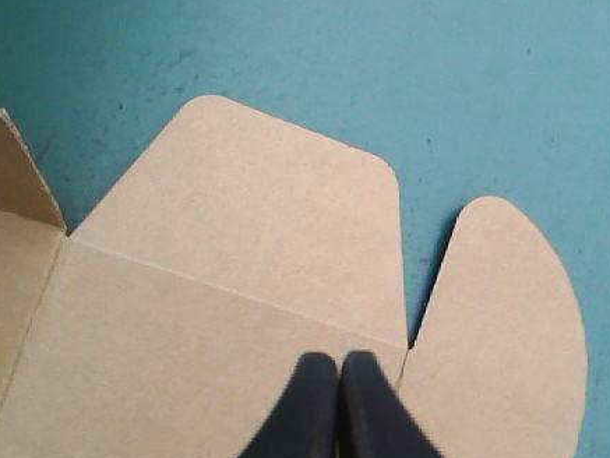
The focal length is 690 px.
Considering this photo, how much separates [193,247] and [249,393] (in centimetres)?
8.1

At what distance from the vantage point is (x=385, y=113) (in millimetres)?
395

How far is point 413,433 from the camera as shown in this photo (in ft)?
0.30

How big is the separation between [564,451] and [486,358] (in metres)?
0.06

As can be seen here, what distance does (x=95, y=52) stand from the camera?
377 mm

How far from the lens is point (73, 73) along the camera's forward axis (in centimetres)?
37.3

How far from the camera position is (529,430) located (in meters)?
0.37

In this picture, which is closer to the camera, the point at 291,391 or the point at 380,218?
the point at 291,391

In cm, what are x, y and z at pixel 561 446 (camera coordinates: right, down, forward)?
(13.9, 11.7, 37.3)

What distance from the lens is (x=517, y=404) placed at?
37.4cm

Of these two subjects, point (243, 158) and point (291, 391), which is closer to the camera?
point (291, 391)

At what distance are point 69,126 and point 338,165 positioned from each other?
5.71 inches

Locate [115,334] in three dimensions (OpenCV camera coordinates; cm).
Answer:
(-9.6, 5.3, 35.4)

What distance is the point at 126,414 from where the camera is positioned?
13.68 inches

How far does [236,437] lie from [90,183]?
0.15 meters

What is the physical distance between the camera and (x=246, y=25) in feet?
1.29

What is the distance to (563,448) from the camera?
37.3 cm

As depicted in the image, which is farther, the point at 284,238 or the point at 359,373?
the point at 284,238

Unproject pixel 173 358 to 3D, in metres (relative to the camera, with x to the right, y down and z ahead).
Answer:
(-0.067, 0.066, 0.355)

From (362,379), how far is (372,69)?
1.038 feet

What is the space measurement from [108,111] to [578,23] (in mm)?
287
